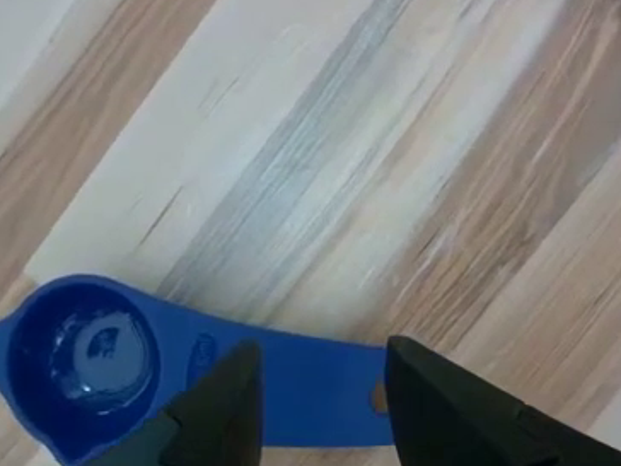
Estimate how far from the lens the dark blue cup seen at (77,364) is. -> About 0.174 m
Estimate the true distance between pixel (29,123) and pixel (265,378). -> About 0.124 m
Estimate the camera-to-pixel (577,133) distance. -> About 0.174 m
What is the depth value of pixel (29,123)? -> About 0.192 m
